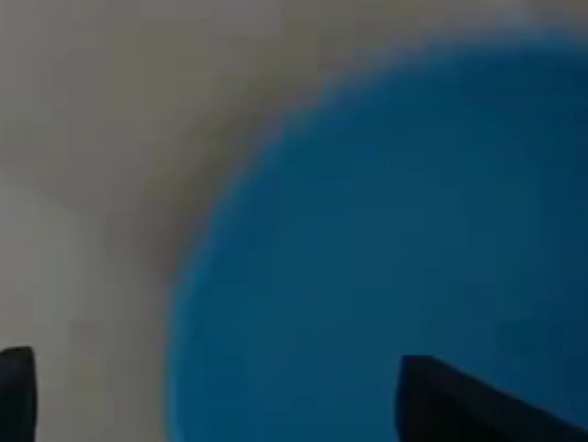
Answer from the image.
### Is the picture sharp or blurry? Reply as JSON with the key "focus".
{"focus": "blurry"}

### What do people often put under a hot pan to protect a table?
A trivet or heat mat

### Estimate how far from the lens the blue bowl at (473, 303) is. Roughly is fine.
~242 mm

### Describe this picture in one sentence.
A dim, blurry close-up shows a large round blue object on a pale greyish-beige surface, with dark gripper tips at the bottom.

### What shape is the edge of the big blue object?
Its edge is curved, like part of a circle.

### Give the depth of the surface at (143, 365) relative to the camera. Roughly is fine.
~228 mm

